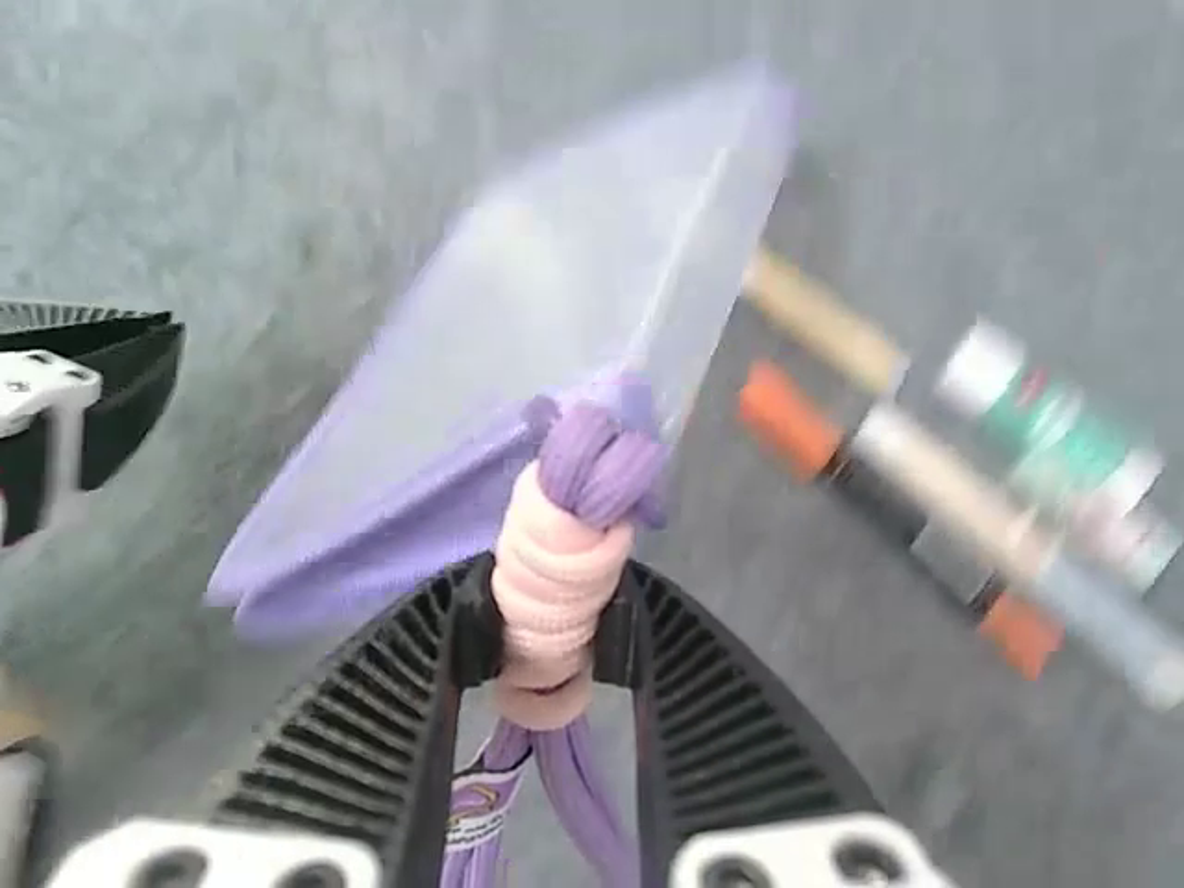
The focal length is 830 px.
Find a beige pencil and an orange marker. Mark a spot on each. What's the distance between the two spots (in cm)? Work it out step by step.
Beige pencil: at (816, 313), depth ≈ 32.1 cm
Orange marker: at (870, 489), depth ≈ 30.2 cm
Offset in the image plane ≈ 6.8 cm
Depth offset = 32.1 - 30.2 = 1.9 cm
Straight-line distance = √(offset in the image plane² + depth offset²) = √(6.8² + 1.9²) = 7.1 cm
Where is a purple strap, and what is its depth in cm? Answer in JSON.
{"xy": [496, 794], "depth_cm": 13.5}
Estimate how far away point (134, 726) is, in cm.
27.3
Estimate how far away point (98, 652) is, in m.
0.281
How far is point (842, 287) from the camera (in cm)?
32.5
